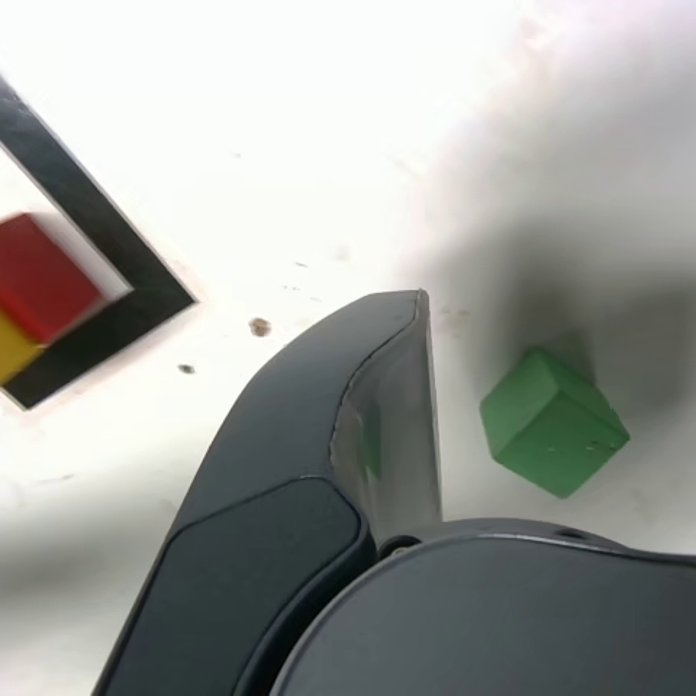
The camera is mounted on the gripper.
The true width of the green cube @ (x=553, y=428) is 5.3 centimeters.
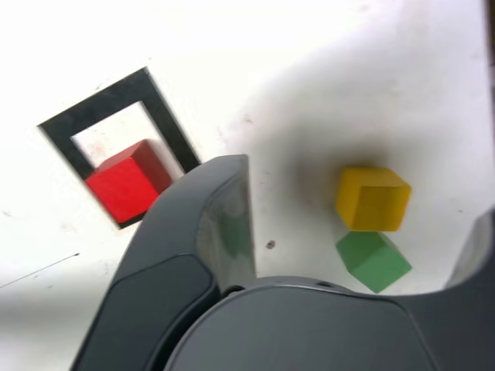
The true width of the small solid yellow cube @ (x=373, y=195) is 5.4 centimeters.
